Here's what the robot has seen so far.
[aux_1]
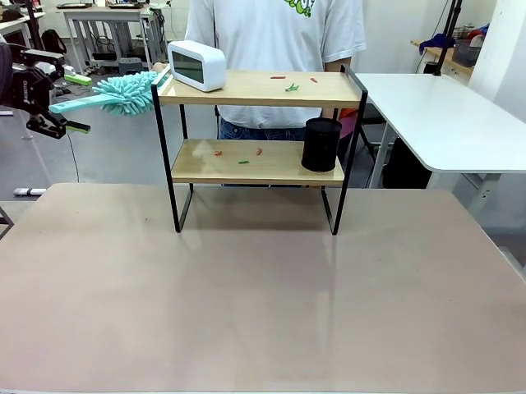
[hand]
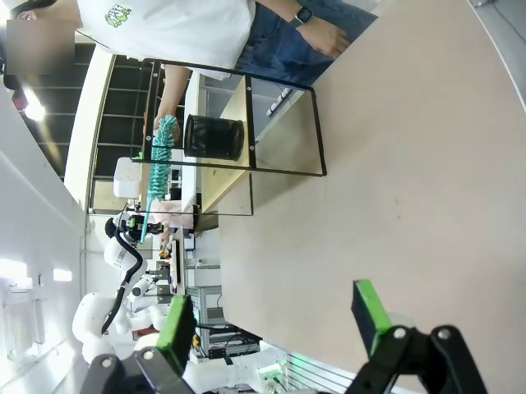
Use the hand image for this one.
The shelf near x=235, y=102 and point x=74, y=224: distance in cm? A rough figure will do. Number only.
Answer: 524
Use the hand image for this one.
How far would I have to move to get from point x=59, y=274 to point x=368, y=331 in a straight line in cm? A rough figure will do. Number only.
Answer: 488
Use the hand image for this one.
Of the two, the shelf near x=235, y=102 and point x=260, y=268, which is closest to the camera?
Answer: shelf near x=235, y=102
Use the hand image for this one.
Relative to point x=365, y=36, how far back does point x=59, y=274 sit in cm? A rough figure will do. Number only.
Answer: 323
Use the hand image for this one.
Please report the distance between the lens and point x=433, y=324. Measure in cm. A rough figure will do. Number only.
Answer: 32
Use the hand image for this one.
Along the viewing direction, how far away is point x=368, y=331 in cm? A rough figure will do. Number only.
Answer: 11
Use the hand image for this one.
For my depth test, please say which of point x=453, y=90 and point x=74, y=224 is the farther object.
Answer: point x=74, y=224
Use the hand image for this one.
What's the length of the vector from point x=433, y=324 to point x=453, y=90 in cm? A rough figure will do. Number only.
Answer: 31
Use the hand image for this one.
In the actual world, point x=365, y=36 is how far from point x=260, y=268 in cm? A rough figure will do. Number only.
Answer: 66
